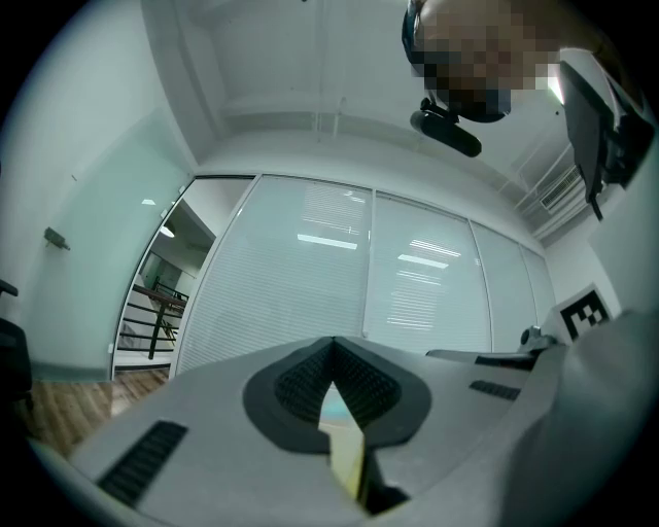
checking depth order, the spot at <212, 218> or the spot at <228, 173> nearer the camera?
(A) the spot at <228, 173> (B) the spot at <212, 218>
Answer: (A)
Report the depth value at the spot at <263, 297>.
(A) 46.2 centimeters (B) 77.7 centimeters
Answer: (B)
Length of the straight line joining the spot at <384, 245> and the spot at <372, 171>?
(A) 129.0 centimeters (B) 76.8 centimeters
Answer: (B)
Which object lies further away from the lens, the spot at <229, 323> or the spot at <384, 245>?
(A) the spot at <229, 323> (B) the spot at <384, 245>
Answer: (B)
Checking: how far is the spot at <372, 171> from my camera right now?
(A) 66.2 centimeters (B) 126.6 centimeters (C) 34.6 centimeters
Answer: (B)
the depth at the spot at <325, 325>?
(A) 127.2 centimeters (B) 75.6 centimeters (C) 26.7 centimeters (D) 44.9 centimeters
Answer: (B)
